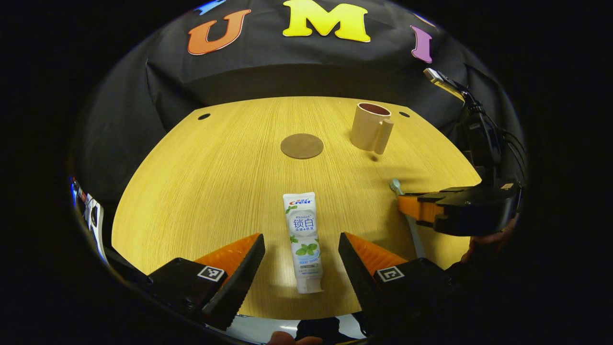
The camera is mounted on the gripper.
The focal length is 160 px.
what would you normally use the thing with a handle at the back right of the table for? it's a mug, so it's for drinking things like coffee or tea.
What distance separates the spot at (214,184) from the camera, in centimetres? 23.1cm
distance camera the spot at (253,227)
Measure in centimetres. 18.5cm
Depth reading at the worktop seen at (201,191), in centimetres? 21.8cm
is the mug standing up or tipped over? the mug is standing upright.
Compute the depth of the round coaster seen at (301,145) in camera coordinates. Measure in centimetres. 30.4cm
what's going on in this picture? a gripper with black and orange jaws is pointed at a toothpaste tube on a wooden table, with a mug, a round brown coaster and another gripper near a toothbrush-like item on the right, and big colourful letters on a dark backdrop behind.
